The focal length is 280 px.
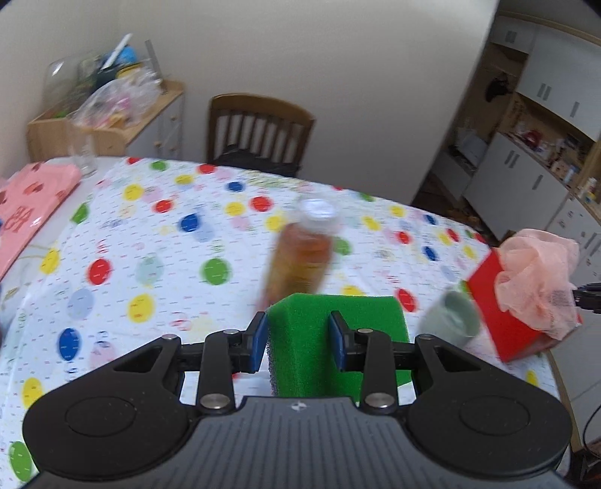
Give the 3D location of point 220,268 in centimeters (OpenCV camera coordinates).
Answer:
(-11.5, 2.5, 40.7)

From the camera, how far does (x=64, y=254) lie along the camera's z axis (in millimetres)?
333

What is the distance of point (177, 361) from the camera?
87 millimetres

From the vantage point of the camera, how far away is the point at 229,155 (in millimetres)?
1123

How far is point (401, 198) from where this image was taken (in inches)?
59.37

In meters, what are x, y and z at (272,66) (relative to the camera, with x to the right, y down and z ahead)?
(-0.106, -0.747, 0.957)

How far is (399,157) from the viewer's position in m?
1.32

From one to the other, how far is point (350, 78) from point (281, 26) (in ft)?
1.21

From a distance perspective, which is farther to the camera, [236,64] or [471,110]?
[471,110]

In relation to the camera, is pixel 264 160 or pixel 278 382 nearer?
pixel 278 382

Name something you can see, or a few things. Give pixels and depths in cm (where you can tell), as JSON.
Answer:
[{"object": "pale green cup", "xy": [451, 318]}, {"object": "red box", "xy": [496, 312]}, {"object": "green sponge", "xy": [372, 313], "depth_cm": 16.0}]

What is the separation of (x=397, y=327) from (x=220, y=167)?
1.820 ft

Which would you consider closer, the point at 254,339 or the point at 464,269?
the point at 254,339

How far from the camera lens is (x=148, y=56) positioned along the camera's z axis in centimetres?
81.0

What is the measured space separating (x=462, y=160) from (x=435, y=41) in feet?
6.60

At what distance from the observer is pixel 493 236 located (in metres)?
2.13

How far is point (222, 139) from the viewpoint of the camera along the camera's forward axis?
3.780 feet

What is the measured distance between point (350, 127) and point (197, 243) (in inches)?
40.27
